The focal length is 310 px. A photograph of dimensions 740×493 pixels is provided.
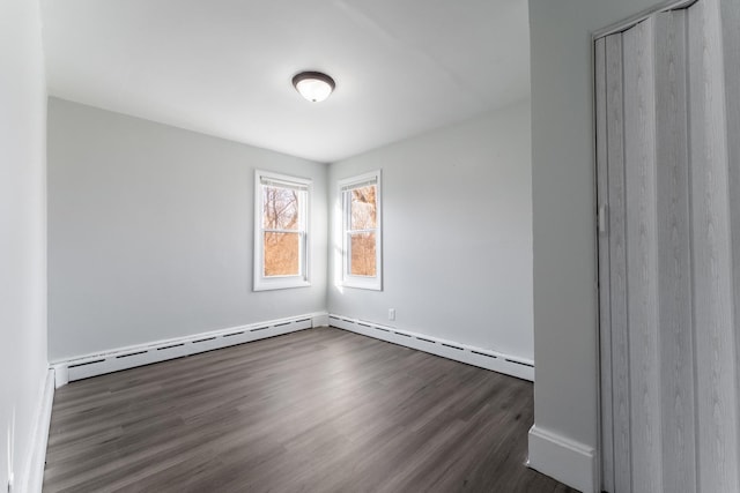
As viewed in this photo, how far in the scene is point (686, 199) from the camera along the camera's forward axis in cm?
125

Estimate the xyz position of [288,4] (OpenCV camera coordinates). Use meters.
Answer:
(-0.46, -1.37, 1.72)

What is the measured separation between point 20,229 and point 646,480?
2.92m

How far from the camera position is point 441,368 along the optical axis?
2982mm

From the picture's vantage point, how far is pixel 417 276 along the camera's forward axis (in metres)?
3.66

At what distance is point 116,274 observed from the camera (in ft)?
9.87

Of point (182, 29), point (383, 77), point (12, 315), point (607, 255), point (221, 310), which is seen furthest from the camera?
point (221, 310)

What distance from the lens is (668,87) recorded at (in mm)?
1286

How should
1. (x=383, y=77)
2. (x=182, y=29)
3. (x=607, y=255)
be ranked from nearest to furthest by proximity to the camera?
(x=607, y=255) → (x=182, y=29) → (x=383, y=77)

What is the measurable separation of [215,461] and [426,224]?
2821 millimetres

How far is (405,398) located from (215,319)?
247cm

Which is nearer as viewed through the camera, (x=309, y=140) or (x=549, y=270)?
(x=549, y=270)

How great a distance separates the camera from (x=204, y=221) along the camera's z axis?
358 centimetres

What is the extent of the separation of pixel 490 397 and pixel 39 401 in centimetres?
307

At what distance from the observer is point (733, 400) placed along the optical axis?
1134mm

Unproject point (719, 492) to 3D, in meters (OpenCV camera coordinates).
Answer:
(1.32, 0.93, 1.16)

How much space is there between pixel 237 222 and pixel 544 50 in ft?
11.5

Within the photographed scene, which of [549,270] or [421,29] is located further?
[421,29]

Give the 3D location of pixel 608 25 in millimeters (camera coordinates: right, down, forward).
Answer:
(1110, -1027, 1423)

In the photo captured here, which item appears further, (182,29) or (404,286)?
(404,286)

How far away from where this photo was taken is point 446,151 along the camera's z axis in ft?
11.2

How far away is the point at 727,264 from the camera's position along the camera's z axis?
1146 millimetres

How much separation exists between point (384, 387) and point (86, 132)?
11.8ft
